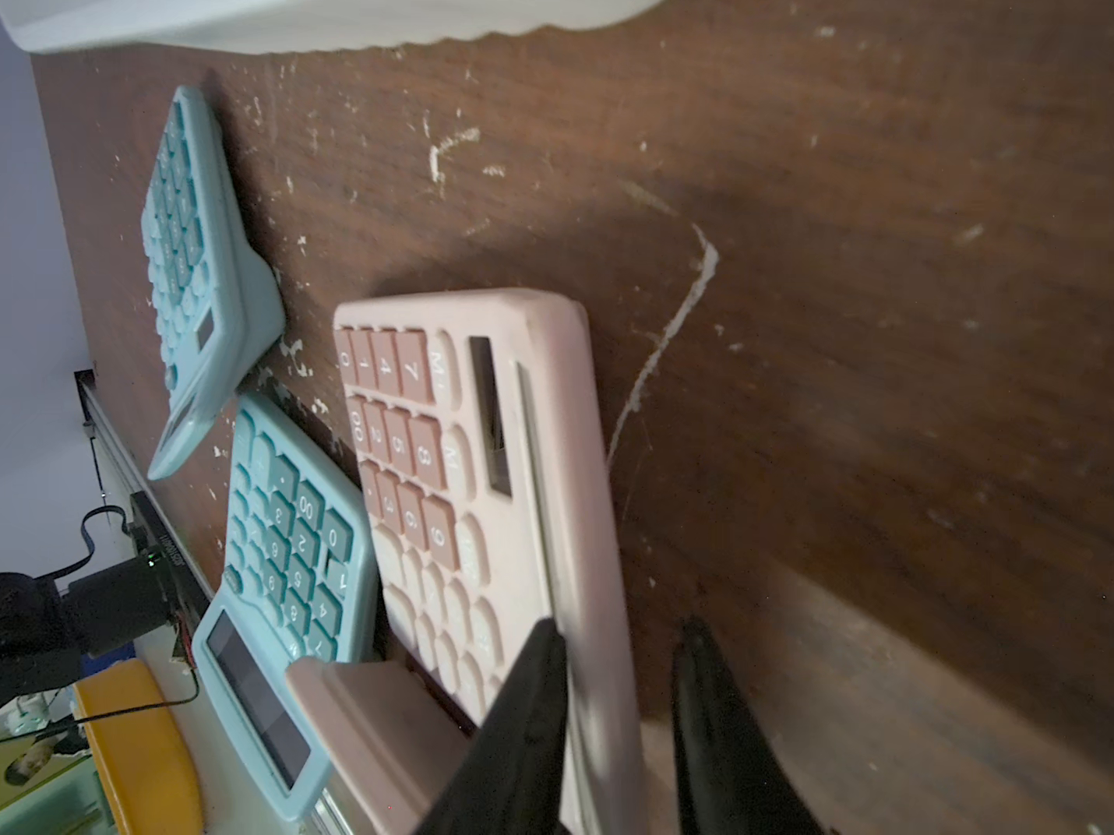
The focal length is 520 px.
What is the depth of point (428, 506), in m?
0.143
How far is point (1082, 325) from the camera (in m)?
0.072
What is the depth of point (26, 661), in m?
0.377
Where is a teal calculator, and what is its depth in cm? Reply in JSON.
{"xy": [295, 599], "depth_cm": 22.8}
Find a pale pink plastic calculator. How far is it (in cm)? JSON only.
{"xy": [467, 372], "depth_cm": 12.2}
